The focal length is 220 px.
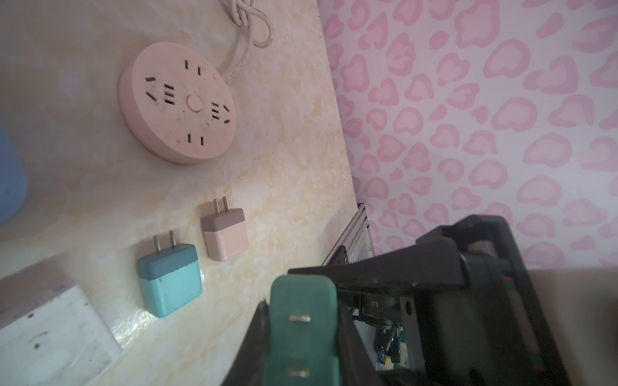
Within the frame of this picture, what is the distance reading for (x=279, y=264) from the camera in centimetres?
33.3

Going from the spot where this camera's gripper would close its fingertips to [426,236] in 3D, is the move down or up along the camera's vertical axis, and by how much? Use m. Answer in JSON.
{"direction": "up", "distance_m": 0.029}

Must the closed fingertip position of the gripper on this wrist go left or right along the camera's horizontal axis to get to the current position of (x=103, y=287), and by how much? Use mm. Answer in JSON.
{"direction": "left", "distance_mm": 150}

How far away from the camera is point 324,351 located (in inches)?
3.06

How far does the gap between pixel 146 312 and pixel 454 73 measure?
2.203ft

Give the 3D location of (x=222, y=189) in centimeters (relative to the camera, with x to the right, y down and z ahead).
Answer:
(-9.4, -0.4, 26.1)

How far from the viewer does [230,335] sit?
25.2 cm

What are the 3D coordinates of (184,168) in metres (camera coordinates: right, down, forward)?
(-0.120, -0.024, 0.225)

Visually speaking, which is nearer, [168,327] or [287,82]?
[168,327]

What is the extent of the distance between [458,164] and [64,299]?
69.2cm

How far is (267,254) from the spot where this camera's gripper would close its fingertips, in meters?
0.228

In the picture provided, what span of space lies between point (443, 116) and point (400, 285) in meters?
0.568

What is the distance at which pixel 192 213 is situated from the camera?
22.8 cm

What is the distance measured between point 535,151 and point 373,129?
0.348 m

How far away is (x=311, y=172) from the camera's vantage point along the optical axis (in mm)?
436

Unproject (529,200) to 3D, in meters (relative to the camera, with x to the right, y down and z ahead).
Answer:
(0.529, 0.016, 0.498)

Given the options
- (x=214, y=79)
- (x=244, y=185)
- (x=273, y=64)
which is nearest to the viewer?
(x=214, y=79)

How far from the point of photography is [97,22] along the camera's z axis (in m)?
0.175

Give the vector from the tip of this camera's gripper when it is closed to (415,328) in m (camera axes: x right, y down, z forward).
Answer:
(0.065, 0.021, 0.027)

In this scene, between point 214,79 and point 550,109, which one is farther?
point 550,109

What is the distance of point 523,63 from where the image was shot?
43.6 centimetres

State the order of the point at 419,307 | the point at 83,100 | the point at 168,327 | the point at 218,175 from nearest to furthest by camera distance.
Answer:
the point at 419,307, the point at 83,100, the point at 168,327, the point at 218,175

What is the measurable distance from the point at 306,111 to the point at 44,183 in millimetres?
379

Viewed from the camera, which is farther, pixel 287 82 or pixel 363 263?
pixel 287 82

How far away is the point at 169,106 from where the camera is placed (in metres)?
0.188

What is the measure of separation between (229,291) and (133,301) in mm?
97

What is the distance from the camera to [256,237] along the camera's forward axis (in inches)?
11.76
